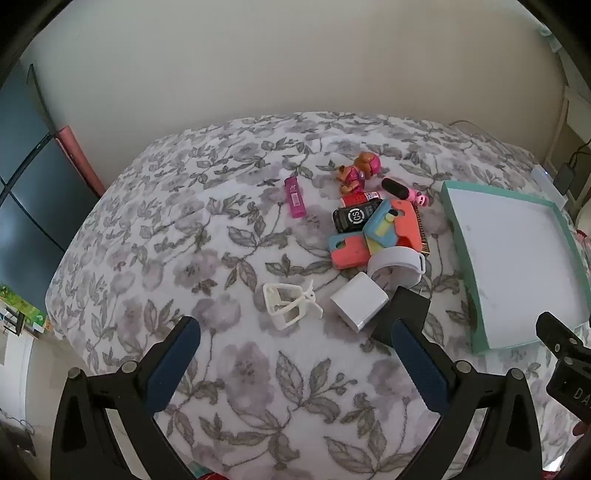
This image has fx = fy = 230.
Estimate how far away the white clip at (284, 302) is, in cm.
25.4
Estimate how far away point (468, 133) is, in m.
0.375
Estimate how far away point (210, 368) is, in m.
0.208
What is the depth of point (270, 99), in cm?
52.2
